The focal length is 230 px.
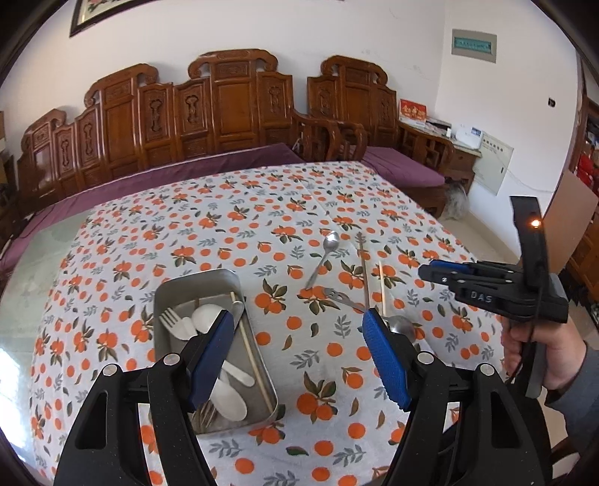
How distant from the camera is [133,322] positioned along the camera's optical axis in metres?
0.280

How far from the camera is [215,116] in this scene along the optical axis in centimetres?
107.4

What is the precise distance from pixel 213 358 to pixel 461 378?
106 mm

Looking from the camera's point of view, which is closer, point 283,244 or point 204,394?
point 204,394

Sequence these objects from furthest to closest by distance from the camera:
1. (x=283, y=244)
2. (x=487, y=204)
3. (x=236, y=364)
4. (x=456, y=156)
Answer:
(x=487, y=204) → (x=456, y=156) → (x=283, y=244) → (x=236, y=364)

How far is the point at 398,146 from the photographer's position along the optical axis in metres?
1.454

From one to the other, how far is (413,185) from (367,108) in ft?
2.357

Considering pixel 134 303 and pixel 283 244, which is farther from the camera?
pixel 283 244

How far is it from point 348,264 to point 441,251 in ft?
0.773

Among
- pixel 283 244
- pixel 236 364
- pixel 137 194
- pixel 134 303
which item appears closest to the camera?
pixel 236 364

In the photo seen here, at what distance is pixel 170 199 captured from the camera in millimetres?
552

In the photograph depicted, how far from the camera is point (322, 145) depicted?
92.3 cm

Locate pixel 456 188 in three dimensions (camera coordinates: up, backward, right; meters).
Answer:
(0.515, -1.453, 1.238)

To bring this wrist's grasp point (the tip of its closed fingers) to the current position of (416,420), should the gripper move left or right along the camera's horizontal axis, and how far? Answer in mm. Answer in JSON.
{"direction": "right", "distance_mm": 34}

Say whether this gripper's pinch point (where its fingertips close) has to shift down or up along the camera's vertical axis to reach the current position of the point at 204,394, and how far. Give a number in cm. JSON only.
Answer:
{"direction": "down", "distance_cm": 2.2}

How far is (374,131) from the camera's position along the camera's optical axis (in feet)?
4.599

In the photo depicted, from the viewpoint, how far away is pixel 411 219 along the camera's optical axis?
1.767 ft

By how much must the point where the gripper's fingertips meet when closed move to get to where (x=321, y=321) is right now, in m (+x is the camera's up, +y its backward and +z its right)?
(-0.061, -0.184, 0.031)

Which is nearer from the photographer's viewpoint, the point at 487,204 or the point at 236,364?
the point at 236,364

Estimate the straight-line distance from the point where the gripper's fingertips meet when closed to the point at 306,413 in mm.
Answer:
172

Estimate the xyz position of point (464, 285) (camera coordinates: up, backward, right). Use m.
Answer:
(-0.028, -0.166, 0.147)

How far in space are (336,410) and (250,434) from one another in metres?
0.102

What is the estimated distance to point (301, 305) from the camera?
1.096 ft

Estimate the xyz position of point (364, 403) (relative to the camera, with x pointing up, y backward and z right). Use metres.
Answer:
(-0.180, -0.227, 0.079)

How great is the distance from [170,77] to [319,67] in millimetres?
928

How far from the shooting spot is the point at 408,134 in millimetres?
1335

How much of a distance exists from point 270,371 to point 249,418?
6.7cm
